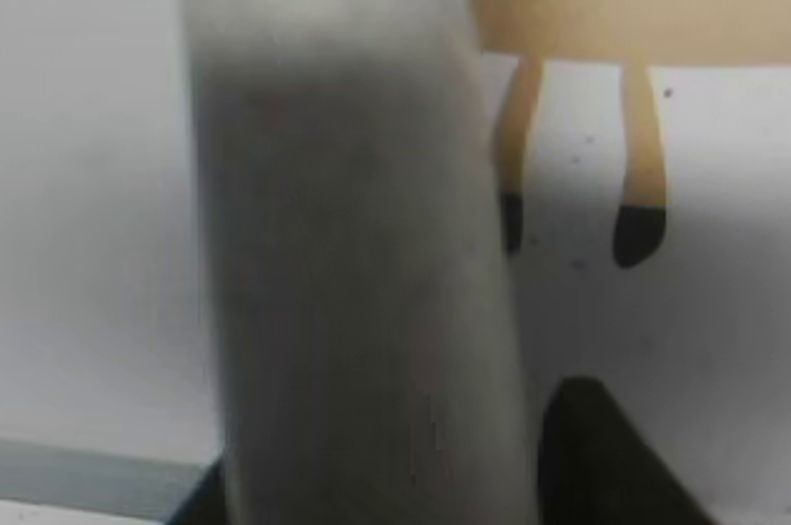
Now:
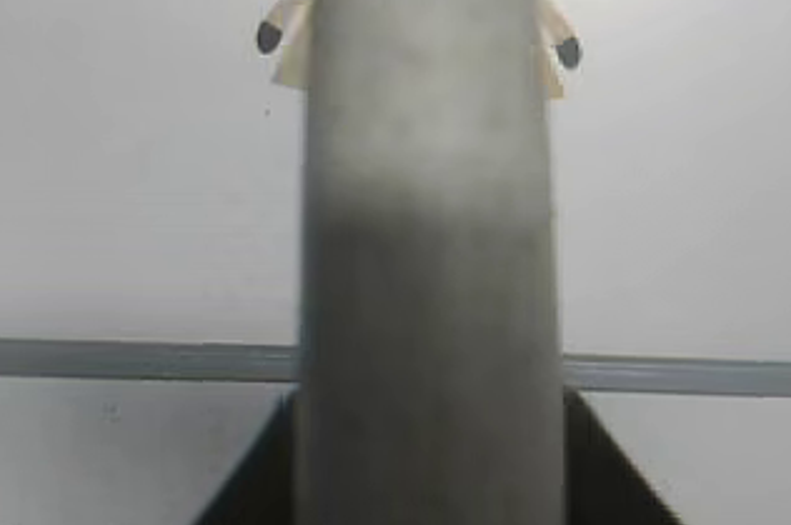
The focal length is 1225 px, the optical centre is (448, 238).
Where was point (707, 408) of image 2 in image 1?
out of view
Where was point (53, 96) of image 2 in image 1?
out of view
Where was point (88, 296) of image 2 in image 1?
[18, 372]
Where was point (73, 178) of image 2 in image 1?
out of view
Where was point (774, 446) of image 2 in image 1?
out of view
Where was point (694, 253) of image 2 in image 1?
out of view
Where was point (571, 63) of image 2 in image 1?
out of view
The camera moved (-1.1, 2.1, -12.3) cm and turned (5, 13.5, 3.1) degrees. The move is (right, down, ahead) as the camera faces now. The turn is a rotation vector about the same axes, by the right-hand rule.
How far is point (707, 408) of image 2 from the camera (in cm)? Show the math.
Match in image 1: out of view, so can't triangulate
Depth ≈ 26.9 cm
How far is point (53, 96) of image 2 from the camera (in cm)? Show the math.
Match in image 1: out of view, so can't triangulate
Depth ≈ 25.2 cm
